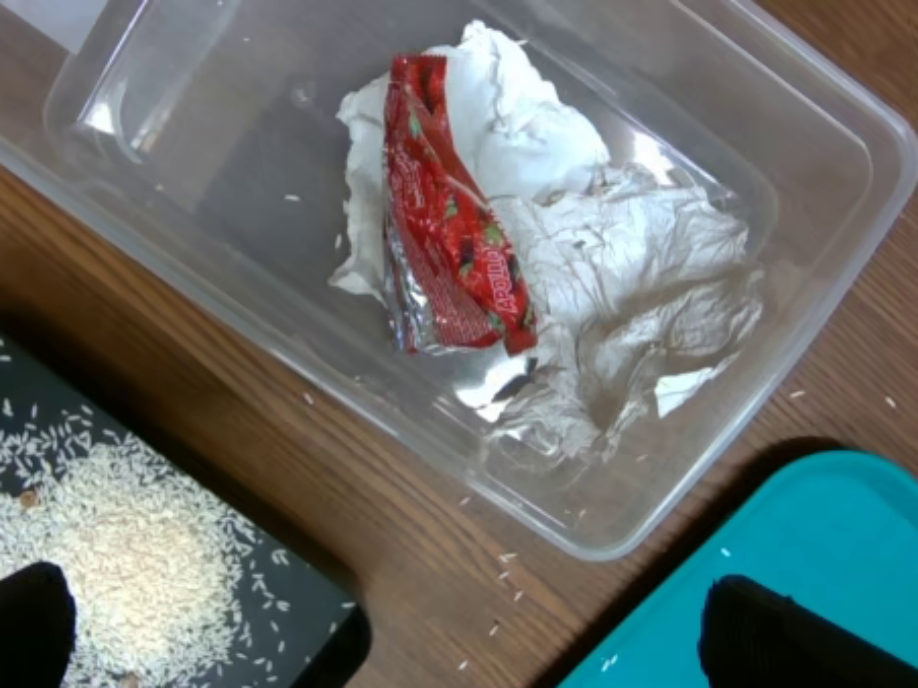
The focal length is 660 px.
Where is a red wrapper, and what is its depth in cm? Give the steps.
Position in the image: (457, 287)
Edges: (416, 56), (469, 348)
Size in the image = √((469 - 416)² + (348 - 56)²) = 297 px
True size ≈ 12.1 cm
Depth = focal length × true size / size in the image = 660 × 12.1 / 297 = 26.9 cm
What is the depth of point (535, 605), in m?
0.348
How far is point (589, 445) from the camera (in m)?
0.285
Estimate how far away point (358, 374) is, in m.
0.336
